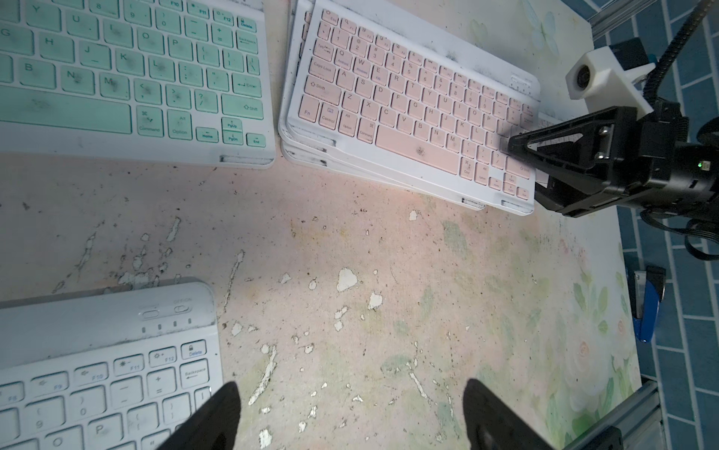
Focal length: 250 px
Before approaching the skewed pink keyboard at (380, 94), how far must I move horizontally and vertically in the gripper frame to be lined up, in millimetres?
Right 23 millimetres and up 90 millimetres
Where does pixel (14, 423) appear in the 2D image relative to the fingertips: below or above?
Below
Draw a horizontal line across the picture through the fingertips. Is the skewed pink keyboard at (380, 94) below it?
No
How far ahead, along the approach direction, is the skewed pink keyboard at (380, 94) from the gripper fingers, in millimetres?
186 millimetres
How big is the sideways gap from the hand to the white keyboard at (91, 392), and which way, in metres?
Left 0.151 metres
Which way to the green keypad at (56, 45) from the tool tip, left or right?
Left
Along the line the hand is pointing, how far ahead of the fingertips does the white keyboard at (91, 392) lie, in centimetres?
2.8 centimetres
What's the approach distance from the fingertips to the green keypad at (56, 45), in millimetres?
118 millimetres
